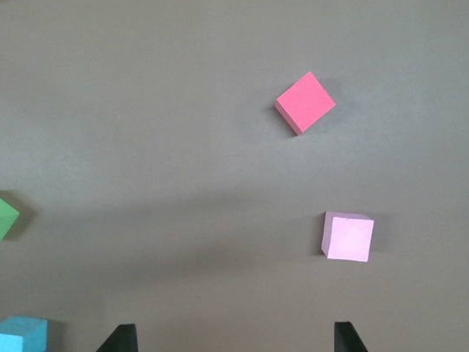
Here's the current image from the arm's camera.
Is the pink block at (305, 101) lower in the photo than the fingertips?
no
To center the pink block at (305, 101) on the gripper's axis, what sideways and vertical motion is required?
3.1 inches right, 6.6 inches up
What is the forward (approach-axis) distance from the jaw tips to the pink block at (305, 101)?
12.6 inches
